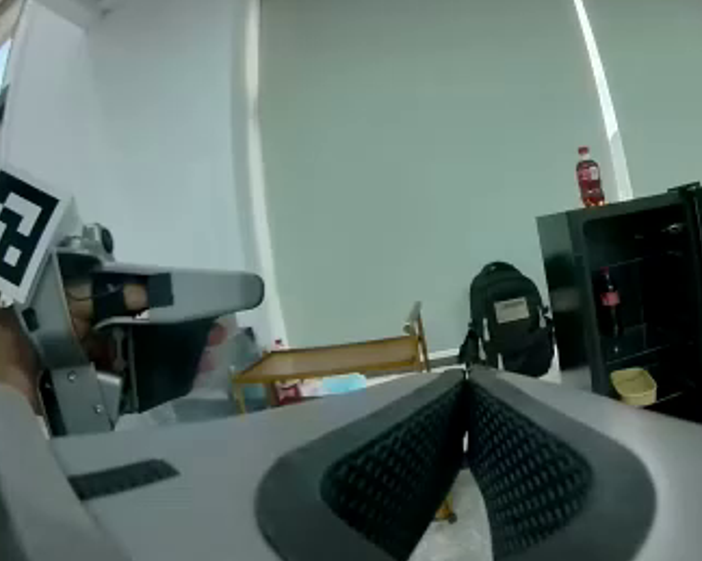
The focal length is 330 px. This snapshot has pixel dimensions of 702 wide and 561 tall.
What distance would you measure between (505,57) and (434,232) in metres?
0.949

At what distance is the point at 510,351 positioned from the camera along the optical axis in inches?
48.22

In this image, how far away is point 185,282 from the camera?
210mm

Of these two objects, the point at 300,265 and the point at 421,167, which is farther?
the point at 300,265

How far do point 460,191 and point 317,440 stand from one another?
145.3cm

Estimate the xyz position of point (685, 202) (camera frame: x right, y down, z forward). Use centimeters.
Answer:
(83.4, -15.8, 52.9)

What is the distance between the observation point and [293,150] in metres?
1.568

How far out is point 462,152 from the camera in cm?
134.8

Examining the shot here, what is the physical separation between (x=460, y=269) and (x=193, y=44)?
5.733 feet

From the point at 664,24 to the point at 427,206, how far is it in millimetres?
1780

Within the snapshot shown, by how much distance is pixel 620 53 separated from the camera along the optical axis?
1.014 metres

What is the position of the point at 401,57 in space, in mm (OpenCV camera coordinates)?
(185, -1068, 1352)

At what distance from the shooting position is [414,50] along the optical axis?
132.9cm

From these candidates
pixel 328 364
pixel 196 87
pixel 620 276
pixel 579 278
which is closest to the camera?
pixel 579 278

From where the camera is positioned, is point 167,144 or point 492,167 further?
point 167,144

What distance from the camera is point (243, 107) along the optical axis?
1.523m

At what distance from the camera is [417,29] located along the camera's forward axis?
1307 mm

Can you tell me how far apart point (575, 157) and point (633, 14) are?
1.008 meters

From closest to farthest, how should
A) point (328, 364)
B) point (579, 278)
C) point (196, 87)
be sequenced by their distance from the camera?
point (579, 278) < point (328, 364) < point (196, 87)

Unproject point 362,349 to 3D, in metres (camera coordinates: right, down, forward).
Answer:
(0.043, 0.284, 1.404)

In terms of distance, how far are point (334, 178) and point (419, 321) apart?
763mm

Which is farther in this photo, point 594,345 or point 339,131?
point 339,131

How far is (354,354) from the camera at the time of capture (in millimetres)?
1374
